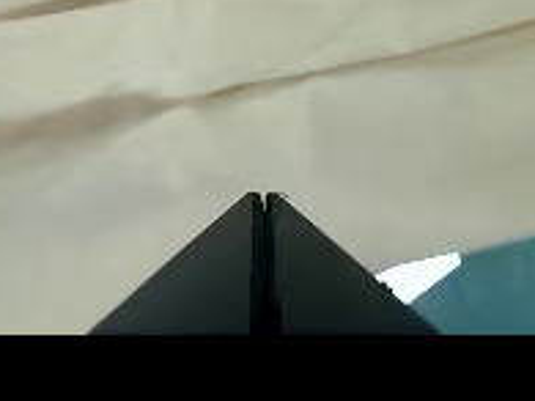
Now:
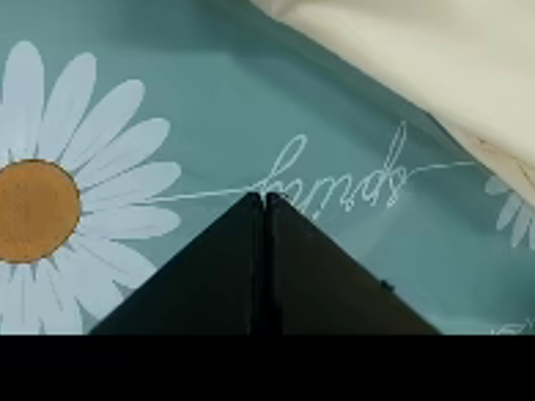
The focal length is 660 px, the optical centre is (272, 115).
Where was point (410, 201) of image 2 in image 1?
out of view
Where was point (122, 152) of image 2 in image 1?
out of view
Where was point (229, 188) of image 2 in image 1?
out of view
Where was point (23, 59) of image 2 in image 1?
out of view
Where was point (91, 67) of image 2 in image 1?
out of view
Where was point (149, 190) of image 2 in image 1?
out of view
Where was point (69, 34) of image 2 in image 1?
out of view
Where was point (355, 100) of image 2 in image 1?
out of view
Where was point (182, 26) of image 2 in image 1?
out of view
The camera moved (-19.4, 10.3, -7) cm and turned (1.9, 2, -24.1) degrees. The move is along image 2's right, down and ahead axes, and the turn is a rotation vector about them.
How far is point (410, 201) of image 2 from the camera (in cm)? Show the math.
Same point in image 1: out of view, so can't triangulate
Depth: about 34.7 cm
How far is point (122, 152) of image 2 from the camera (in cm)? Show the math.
Same point in image 1: out of view, so can't triangulate
Depth: about 25.2 cm
